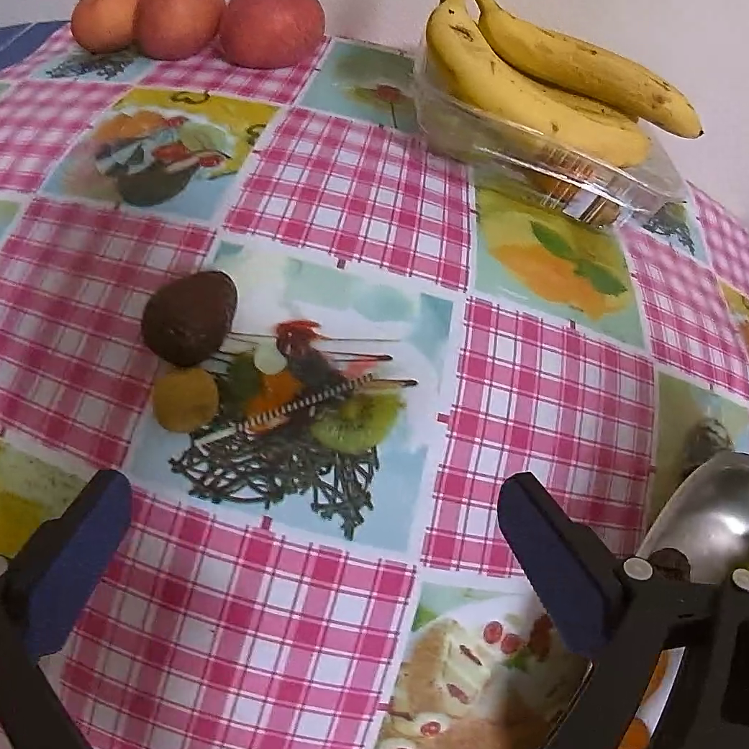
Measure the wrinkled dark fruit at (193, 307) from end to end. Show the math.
Real size: about 4.2 cm
Opposite edges: (163, 359), (215, 271)
Size in the image = sqrt((215 - 163)^2 + (359 - 271)^2) = 102 px
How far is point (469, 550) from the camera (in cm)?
15.8
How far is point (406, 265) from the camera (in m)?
0.207
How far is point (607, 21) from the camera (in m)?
0.226
